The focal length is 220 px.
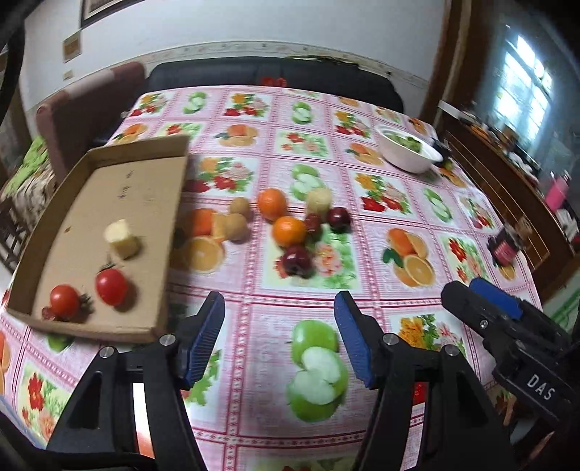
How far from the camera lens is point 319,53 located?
46.94 inches

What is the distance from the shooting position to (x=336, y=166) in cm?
35.1

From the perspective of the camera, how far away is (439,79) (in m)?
0.963

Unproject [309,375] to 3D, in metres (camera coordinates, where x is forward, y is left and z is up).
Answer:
(0.149, -0.024, -0.107)

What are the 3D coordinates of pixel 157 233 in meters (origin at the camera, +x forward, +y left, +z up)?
(0.219, 0.132, 0.004)

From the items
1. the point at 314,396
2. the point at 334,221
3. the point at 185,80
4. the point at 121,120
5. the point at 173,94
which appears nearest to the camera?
the point at 314,396

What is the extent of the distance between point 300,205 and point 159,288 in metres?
0.192

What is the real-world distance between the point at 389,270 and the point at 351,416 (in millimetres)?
158

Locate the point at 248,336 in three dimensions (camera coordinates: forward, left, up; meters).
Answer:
(0.168, 0.025, -0.080)

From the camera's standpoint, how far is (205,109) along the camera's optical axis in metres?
0.418

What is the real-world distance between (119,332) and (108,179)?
27.2 cm

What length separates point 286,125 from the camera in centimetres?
42.5

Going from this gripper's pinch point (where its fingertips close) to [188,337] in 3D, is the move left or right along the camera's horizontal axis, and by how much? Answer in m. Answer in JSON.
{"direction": "left", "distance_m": 0.035}

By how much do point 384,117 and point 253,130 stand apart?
371mm

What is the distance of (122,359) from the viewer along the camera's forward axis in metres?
0.062

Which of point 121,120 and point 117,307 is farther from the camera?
point 121,120

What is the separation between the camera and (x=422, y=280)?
0.718 ft

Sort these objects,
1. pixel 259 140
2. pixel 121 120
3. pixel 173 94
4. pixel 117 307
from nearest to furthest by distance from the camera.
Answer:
pixel 117 307, pixel 259 140, pixel 173 94, pixel 121 120

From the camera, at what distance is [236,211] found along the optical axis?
239 mm

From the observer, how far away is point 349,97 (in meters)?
1.238

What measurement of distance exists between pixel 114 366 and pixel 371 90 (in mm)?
1709

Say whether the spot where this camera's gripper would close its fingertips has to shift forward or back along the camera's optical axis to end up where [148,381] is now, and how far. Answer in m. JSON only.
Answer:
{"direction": "back", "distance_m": 0.080}

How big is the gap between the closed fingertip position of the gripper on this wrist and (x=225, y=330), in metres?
0.071

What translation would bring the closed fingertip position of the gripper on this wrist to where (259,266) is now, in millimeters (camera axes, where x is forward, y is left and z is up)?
(84, 18, 7)

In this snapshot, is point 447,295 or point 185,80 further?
point 185,80

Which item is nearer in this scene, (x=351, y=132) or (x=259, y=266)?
(x=259, y=266)

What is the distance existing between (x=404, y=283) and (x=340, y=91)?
145.2 centimetres
